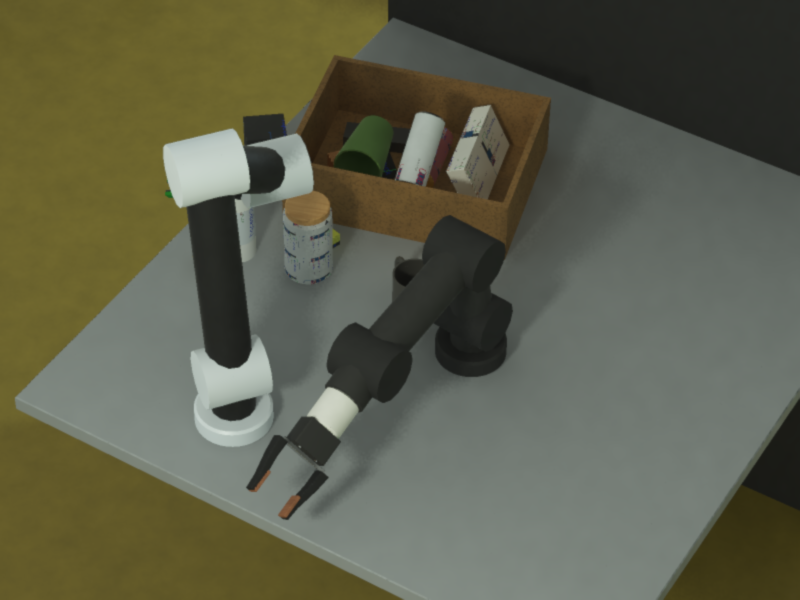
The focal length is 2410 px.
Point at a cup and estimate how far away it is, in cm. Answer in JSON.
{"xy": [366, 147], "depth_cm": 414.2}
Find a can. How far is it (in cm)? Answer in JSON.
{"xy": [420, 149], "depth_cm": 410.4}
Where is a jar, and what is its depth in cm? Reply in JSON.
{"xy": [308, 238], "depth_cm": 398.9}
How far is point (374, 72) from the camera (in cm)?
430.4
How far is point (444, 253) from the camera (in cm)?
373.4
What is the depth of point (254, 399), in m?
3.804
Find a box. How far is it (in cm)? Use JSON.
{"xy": [478, 154], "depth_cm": 419.0}
